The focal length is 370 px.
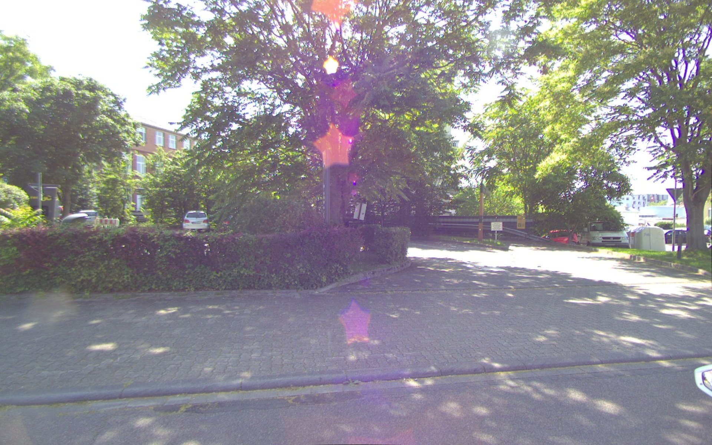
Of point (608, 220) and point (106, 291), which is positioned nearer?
point (106, 291)

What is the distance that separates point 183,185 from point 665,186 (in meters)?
33.7

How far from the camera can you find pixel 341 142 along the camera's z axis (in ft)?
39.4

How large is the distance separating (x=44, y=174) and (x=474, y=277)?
20.4 m

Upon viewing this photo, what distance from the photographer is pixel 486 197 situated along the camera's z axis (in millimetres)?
31326

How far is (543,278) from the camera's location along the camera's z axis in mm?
8608

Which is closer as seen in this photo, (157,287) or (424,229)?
(157,287)

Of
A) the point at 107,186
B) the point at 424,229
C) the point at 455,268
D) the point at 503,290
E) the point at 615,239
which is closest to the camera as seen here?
the point at 503,290

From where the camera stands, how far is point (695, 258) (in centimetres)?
1138

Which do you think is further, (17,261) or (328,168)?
(328,168)

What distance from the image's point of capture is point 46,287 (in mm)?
6006

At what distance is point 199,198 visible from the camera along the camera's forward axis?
30.2 meters

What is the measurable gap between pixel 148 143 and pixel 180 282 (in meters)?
53.8

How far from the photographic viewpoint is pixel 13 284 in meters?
5.89

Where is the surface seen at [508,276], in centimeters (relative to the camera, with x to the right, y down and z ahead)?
(362, 120, 880)

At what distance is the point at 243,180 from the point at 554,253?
12.7 meters

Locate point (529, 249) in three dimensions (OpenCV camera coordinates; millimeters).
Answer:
(8166, 1088, 17465)

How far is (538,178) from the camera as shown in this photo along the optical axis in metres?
20.6

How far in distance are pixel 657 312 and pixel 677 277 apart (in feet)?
14.5

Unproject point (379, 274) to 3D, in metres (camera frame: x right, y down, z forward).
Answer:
(0.48, 1.12, 8.57)

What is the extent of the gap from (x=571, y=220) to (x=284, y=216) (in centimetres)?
1952

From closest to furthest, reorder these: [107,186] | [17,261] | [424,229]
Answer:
[17,261], [424,229], [107,186]

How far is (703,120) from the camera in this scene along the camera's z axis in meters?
10.8
